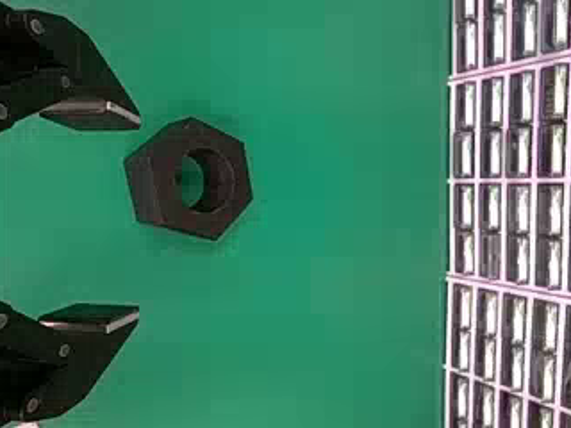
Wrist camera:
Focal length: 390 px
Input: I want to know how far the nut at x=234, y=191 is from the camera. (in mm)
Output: 319
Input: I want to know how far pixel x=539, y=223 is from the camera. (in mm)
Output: 536
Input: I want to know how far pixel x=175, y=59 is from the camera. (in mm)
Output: 342
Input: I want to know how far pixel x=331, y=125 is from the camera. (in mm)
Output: 462
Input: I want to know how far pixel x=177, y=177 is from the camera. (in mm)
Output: 345
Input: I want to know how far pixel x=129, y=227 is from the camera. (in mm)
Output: 325
